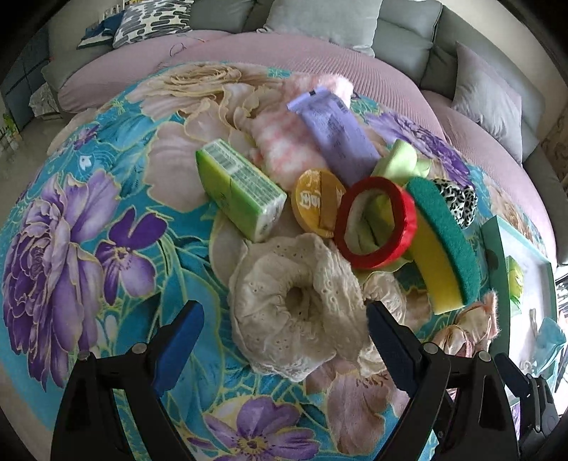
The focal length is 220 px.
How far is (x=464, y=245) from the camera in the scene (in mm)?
120

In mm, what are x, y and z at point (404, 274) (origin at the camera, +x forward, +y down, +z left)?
(152, 24, -96)

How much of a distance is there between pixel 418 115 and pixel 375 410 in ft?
1.578

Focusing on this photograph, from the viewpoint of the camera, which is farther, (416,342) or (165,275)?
(165,275)

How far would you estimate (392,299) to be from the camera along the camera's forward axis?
12.0cm

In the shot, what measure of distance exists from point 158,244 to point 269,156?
0.337 feet

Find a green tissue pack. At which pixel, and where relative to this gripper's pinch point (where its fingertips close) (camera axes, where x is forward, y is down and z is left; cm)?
(238,188), offset (-1.5, -6.5, 2.4)

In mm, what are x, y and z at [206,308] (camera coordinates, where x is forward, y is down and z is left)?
(125, 40, 48)

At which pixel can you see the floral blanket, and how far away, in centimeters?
(106,199), 14.3 centimeters

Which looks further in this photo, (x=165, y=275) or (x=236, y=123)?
(x=236, y=123)

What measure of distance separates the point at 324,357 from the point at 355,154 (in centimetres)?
14.5

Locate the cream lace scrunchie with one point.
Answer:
(296, 312)

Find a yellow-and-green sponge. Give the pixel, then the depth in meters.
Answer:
[444,244], 0.108 meters

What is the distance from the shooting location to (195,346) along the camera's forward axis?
0.113 m

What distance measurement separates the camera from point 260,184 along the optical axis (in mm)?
117

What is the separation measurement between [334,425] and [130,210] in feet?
0.703

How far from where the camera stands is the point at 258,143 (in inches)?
6.38

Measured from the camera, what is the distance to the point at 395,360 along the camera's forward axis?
0.073m

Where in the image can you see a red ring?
(376, 223)

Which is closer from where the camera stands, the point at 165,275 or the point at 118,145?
the point at 165,275

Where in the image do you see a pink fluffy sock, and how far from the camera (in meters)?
[284, 149], 0.158 meters

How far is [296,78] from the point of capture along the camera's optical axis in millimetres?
182

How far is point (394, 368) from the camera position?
0.238 feet
